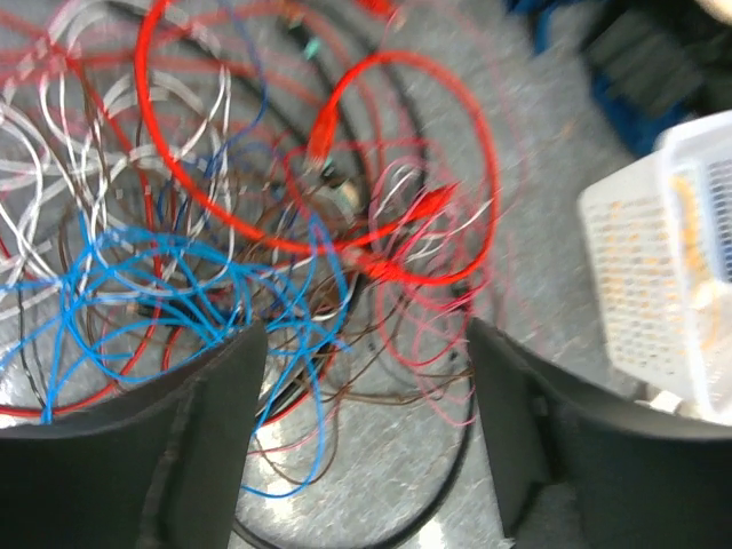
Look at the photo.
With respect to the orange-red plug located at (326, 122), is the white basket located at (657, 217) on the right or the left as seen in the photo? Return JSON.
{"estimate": "right"}
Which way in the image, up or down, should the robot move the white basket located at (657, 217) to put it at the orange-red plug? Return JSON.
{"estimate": "up"}
